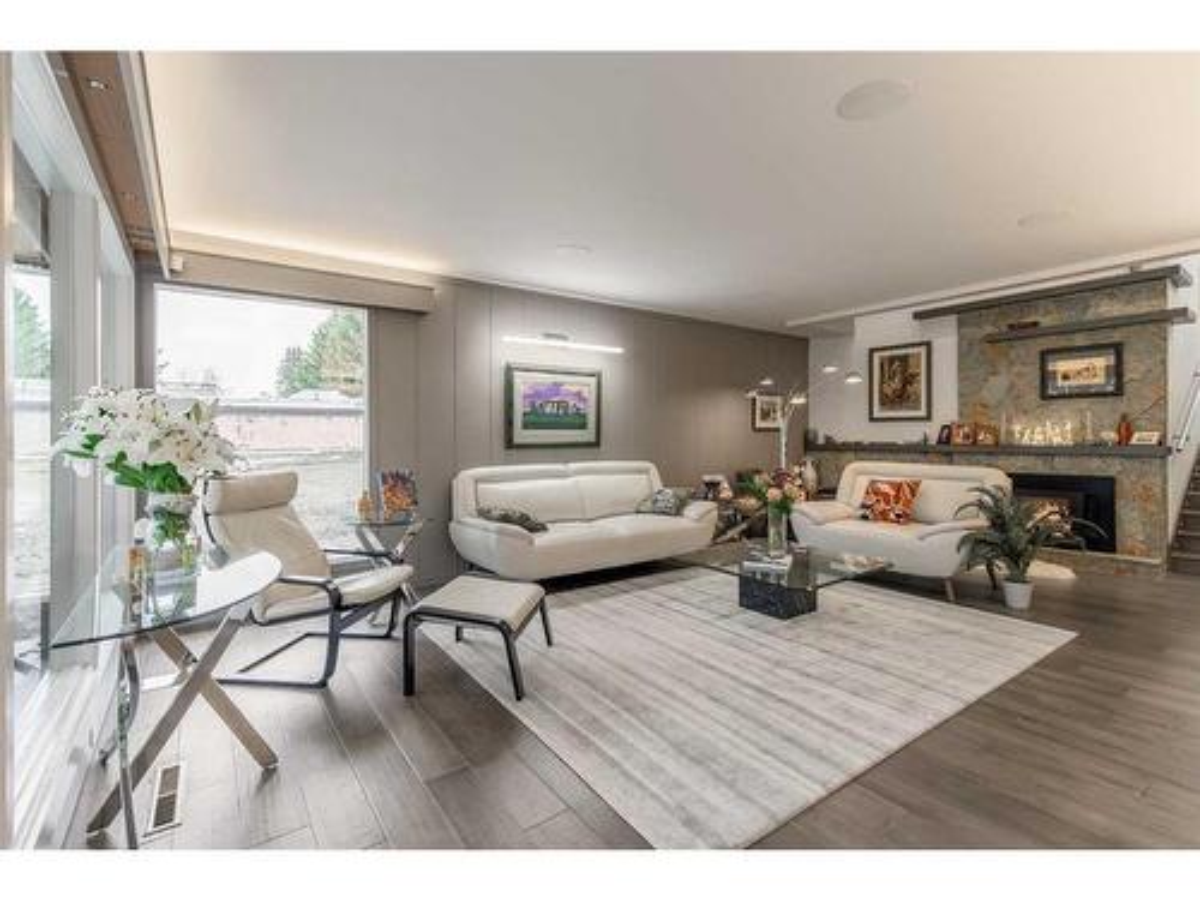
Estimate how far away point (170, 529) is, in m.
1.938
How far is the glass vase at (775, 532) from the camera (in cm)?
379.5
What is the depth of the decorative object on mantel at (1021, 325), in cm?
513.9
